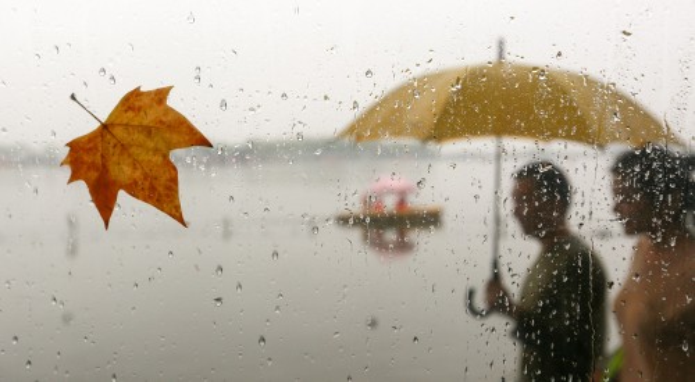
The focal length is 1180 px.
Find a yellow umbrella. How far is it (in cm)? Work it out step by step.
Location: (509, 114)
Edges: (342, 131), (681, 142)
Span in the image = √((681 - 342)² + (142 - 131)²) = 339 px
True span ≈ 103.0 cm
Distance from the camera = focal length · true span / span in the image = 1180 · 103.0 / 339 = 358.5 cm
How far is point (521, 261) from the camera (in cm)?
361.9
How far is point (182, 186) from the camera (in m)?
3.643
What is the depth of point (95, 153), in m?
3.607
